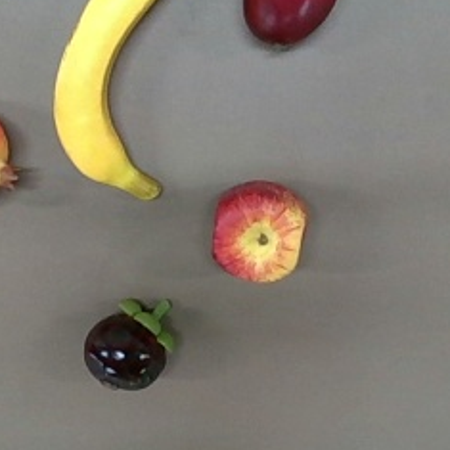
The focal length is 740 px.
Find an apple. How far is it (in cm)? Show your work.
Position in the image: (261, 215)
Edge pixels: (247, 280), (268, 183)
Size in the image = √((268 - 247)² + (280 - 183)²) = 99 px
True size ≈ 6.9 cm
Distance = focal length · true size / size in the image = 740 · 6.9 / 99 = 51.6 cm
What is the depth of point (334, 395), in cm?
60.0
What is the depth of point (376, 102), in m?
0.533
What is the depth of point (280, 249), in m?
0.507
